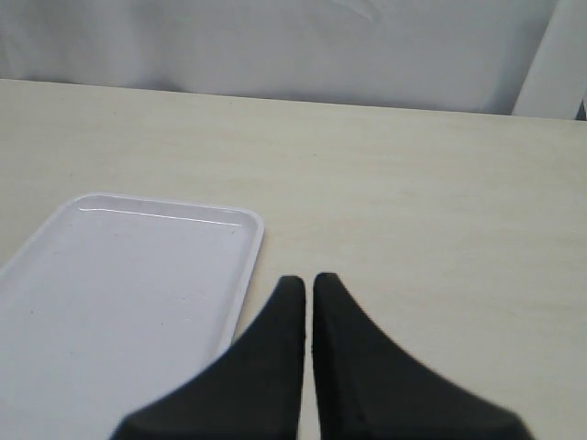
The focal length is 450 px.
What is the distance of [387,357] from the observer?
0.075 metres

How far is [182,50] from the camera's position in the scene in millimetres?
658

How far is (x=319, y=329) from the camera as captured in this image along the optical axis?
97 mm

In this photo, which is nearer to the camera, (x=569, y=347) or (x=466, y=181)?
(x=569, y=347)

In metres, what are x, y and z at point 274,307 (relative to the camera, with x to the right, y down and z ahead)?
(-0.004, 0.022, 0.095)

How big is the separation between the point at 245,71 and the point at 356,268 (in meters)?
0.391

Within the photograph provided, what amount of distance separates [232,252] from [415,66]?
0.395 metres

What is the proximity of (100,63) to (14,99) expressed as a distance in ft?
0.419

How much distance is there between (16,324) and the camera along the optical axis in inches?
13.00

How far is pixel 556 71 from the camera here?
23.45 inches

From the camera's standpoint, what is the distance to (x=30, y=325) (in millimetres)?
330

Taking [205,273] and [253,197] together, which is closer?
[205,273]

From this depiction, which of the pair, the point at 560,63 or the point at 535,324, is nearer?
the point at 535,324

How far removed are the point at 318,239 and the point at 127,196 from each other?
0.629 ft

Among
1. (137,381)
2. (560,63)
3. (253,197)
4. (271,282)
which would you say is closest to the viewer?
(137,381)

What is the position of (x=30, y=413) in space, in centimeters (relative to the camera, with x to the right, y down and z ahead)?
(-16.0, 12.9, 27.8)

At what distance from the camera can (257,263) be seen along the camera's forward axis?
15.25 inches

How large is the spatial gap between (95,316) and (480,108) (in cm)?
56.3

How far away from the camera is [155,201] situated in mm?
436

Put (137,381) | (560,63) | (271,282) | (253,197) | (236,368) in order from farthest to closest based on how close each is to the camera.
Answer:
(560,63) → (253,197) → (271,282) → (137,381) → (236,368)

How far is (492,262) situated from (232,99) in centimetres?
42.4

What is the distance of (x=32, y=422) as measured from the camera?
27.4 cm

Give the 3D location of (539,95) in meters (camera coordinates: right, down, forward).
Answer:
(0.334, -0.144, 0.617)
